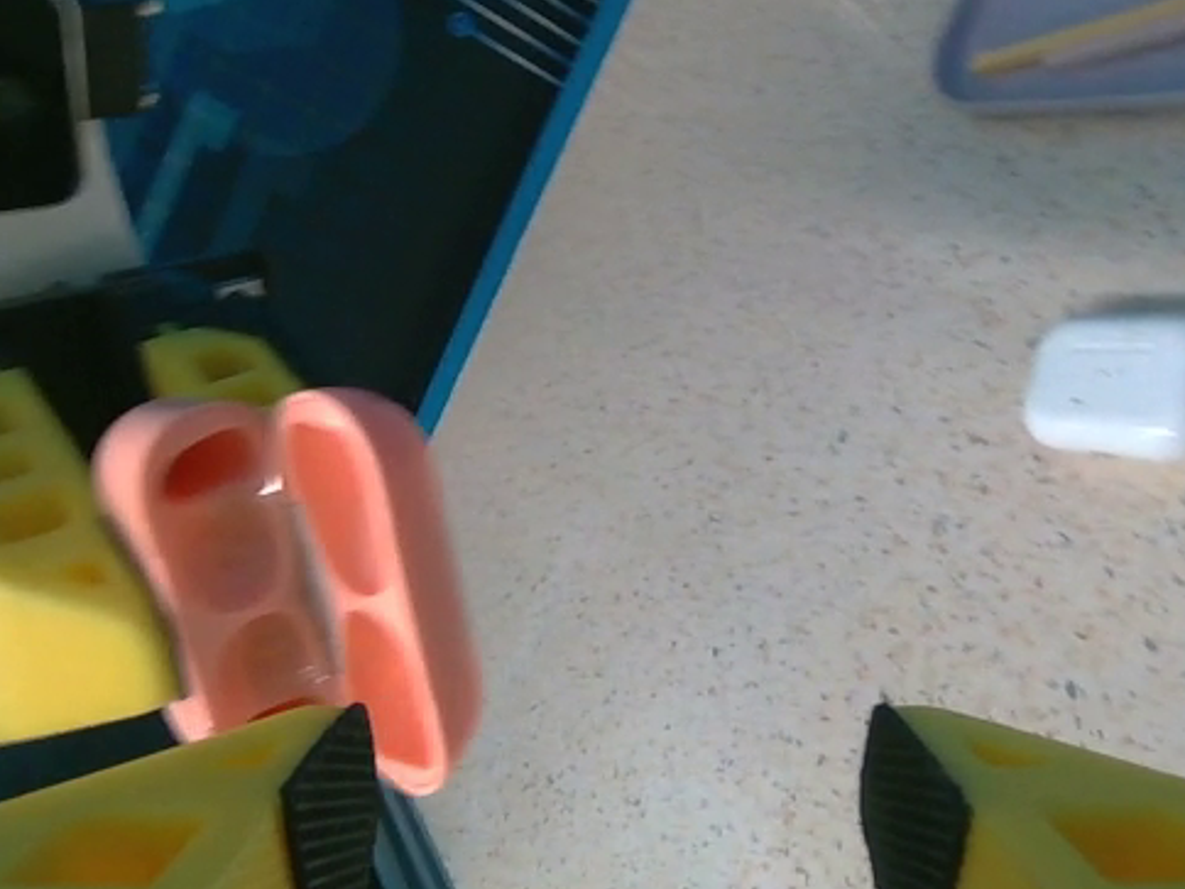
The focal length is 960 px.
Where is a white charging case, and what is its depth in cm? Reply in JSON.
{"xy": [1134, 383], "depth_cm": 27.6}
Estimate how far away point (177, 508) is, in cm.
13.0
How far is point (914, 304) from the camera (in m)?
0.38
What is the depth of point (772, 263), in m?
0.47
